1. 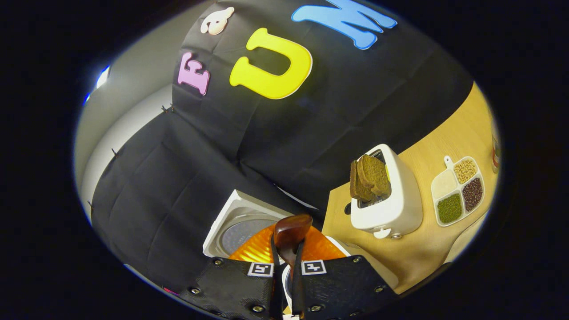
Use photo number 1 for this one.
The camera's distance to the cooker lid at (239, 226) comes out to twenty-five centimetres.
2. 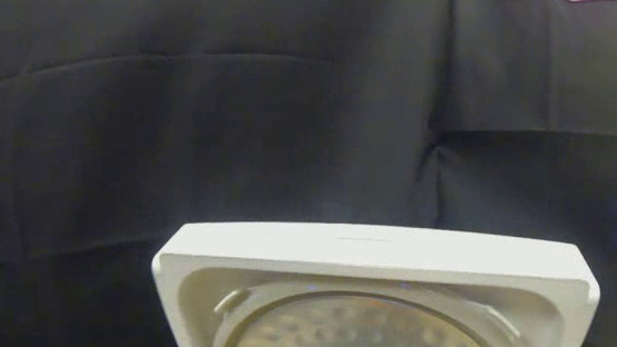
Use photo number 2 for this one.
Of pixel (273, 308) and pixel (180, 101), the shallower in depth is pixel (273, 308).
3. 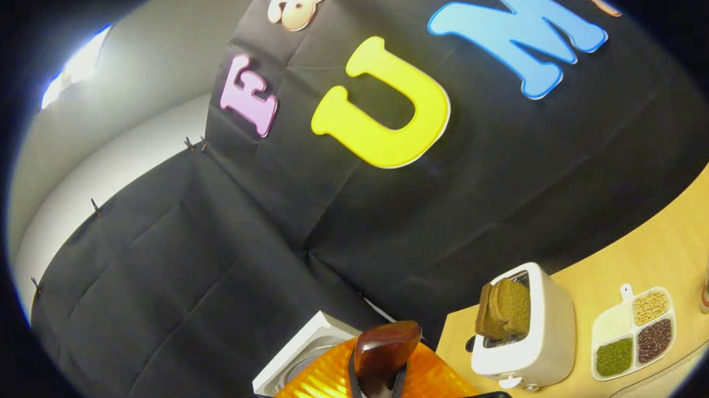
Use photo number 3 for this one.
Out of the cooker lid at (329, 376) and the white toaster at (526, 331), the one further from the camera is the white toaster.
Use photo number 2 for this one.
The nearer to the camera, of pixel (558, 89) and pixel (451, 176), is pixel (558, 89).
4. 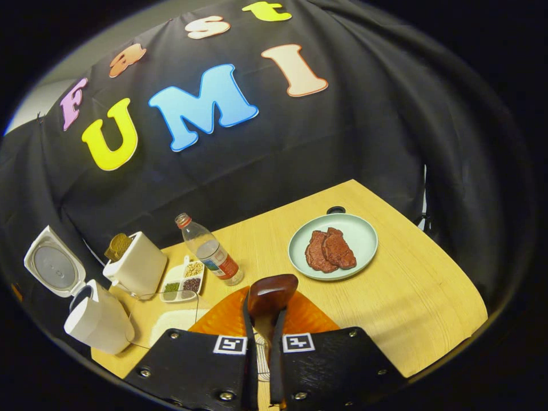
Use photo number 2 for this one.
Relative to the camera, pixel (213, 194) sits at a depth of sixty-two centimetres.
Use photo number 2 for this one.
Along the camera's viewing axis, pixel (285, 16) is seventy centimetres out.
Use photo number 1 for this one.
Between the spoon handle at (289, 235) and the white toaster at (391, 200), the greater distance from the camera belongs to the white toaster.
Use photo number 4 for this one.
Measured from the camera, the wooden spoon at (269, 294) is nine centimetres away.
